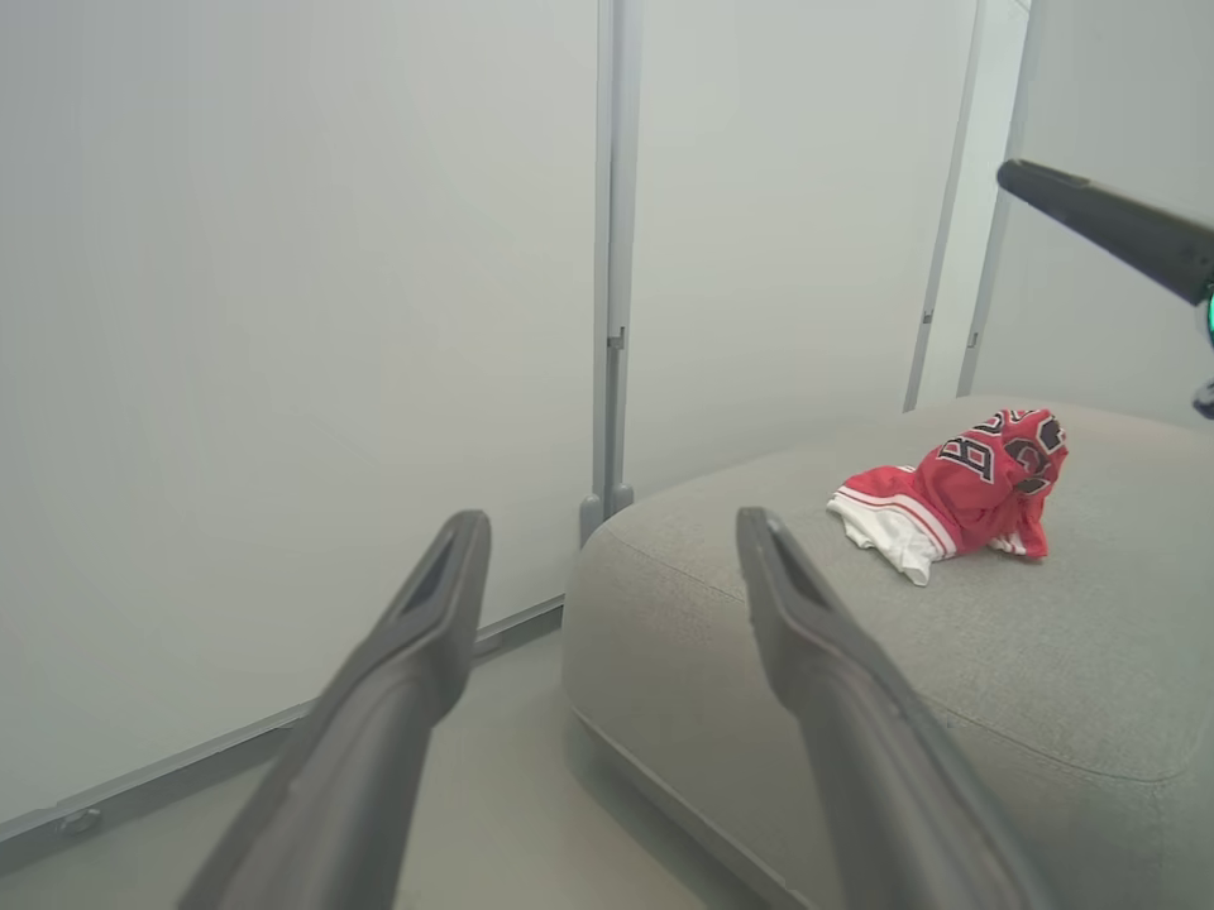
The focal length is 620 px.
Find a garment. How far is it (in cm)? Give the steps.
Location: (959, 493)
Edge pixels: (872, 550), (1063, 465)
Size in the image = √((1063 - 872)² + (550 - 465)²) = 209 px
Actual size ≈ 17.0 cm
Depth = focal length × actual size / size in the image = 620 × 17.0 / 209 = 50.4 cm
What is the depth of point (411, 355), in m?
0.693
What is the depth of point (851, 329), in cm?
129.8
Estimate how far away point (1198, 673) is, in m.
0.396
